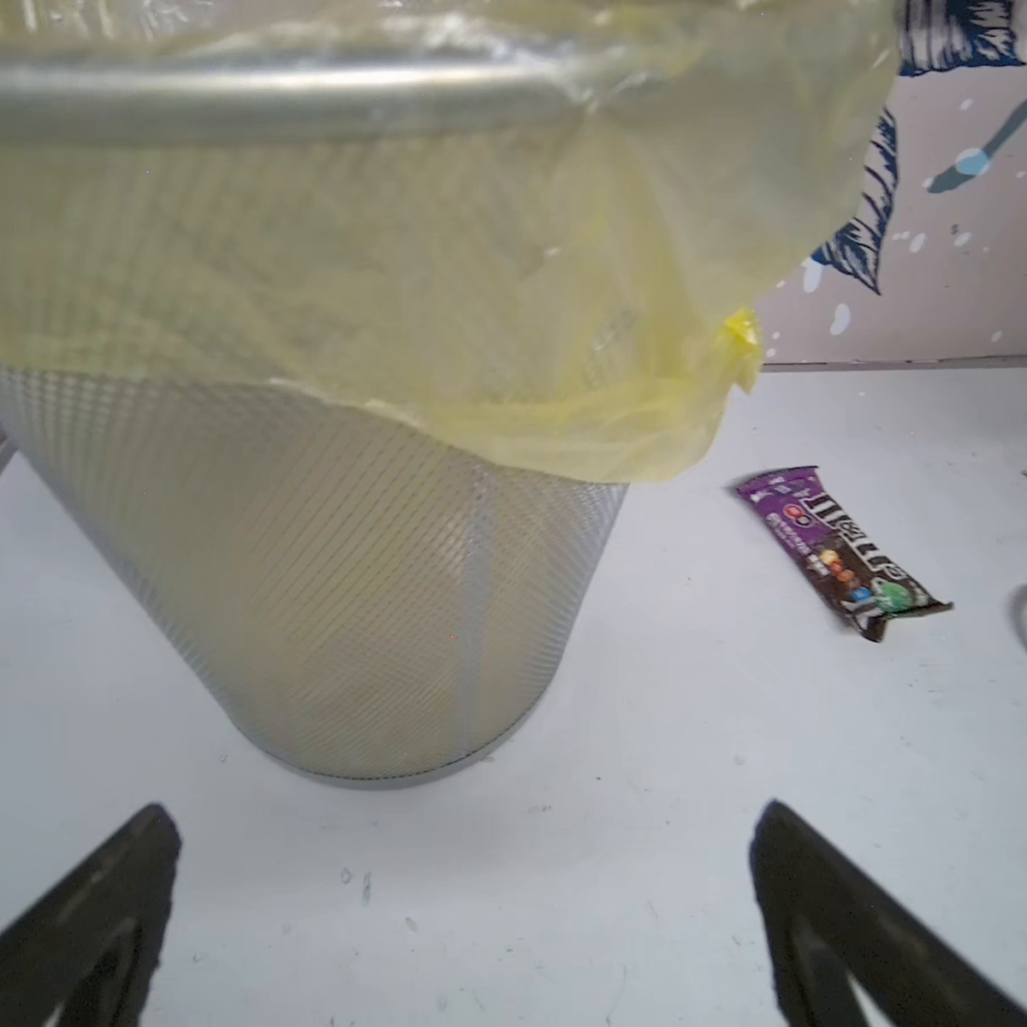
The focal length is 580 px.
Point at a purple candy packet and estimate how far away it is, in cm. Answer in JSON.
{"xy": [858, 579], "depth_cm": 34.3}
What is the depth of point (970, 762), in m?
0.294
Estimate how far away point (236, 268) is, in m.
0.081
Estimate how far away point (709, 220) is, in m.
0.092
